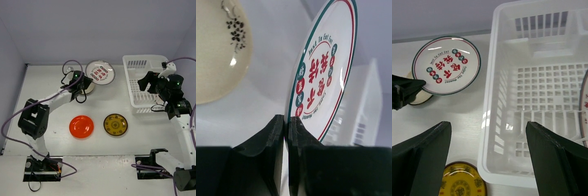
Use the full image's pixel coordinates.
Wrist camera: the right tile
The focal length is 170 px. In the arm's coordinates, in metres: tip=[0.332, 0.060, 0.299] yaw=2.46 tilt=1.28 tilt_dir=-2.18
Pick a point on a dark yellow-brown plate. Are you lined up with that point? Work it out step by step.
Dark yellow-brown plate: pixel (461, 187)
Spot straight below the gripper: (520, 157)
Gap right in the picture ≈ -0.151 m
Gap up in the picture ≈ -0.068 m
Picture right, in the arm's axes = (cos(yaw), sin(yaw)) = (cos(2.46), sin(2.46)) = (-0.777, 0.630)
Picture up, in the arm's axes = (-sin(yaw), cos(yaw)) = (-0.630, -0.777)
Move = gap right * picture right + gap up * picture up = -0.151 * (-0.777, 0.630) + (-0.068) * (-0.630, -0.777) = (0.160, -0.042) m
Target = tip + move = (0.332, 0.060) + (0.160, -0.042) = (0.492, 0.018) m
Distance to move = sqrt(0.160^2 + (-0.042)^2) = 0.165 m
Lined up (within 0.02 m)? 0.165 >= 0.02, so no
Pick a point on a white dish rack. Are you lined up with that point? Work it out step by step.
White dish rack: pixel (498, 85)
Spot straight below the gripper: (520, 157)
Gap right in the picture ≈ -0.028 m
Gap up in the picture ≈ 0.144 m
Picture right, in the arm's axes = (cos(yaw), sin(yaw)) = (cos(2.46), sin(2.46)) = (-0.777, 0.630)
Picture up, in the arm's axes = (-sin(yaw), cos(yaw)) = (-0.630, -0.777)
Move = gap right * picture right + gap up * picture up = -0.028 * (-0.777, 0.630) + 0.144 * (-0.630, -0.777) = (-0.069, -0.130) m
Target = tip + move = (0.332, 0.060) + (-0.069, -0.130) = (0.263, -0.070) m
Distance to move = sqrt((-0.069)^2 + (-0.130)^2) = 0.147 m
Lined up (within 0.02 m)? 0.147 >= 0.02, so no
